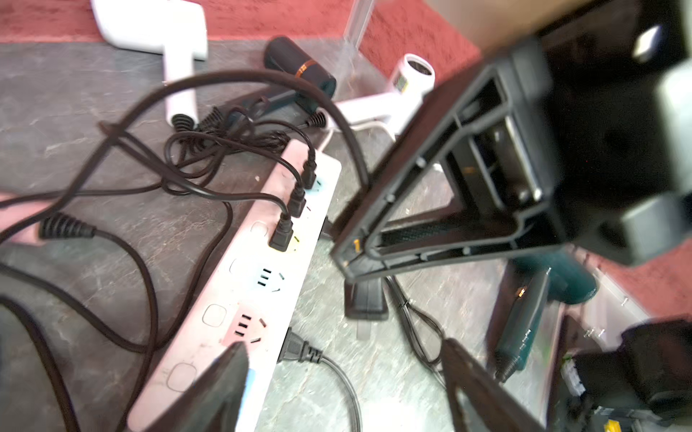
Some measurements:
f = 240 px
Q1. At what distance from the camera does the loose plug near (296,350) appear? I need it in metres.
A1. ~0.215 m

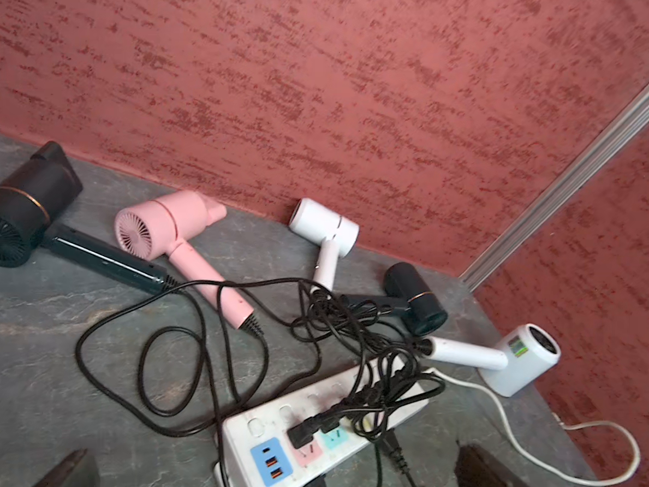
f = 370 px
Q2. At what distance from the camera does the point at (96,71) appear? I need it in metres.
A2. ~0.484 m

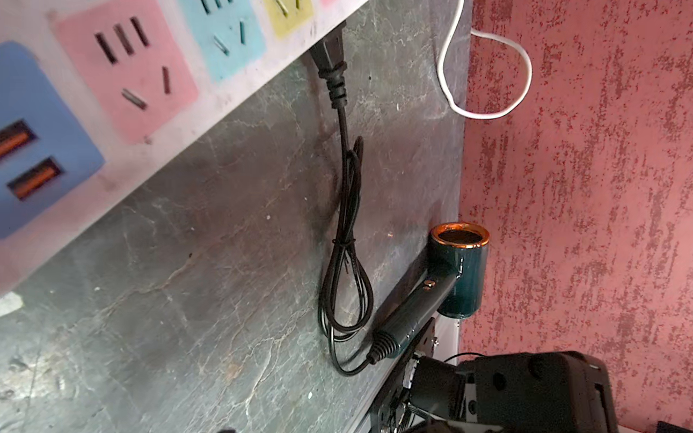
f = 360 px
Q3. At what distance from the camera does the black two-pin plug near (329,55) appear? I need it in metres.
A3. ~0.217 m

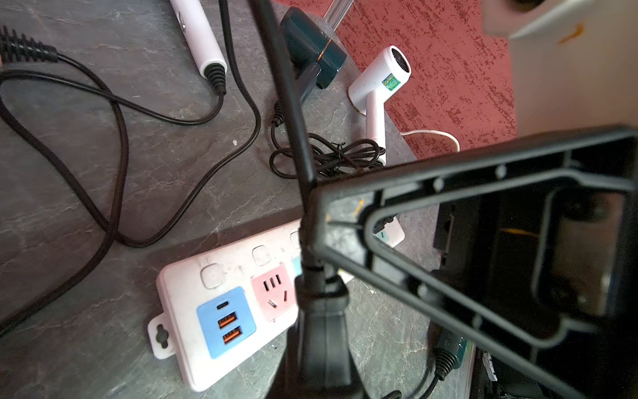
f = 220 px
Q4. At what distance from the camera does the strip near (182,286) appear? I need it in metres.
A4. ~0.153 m

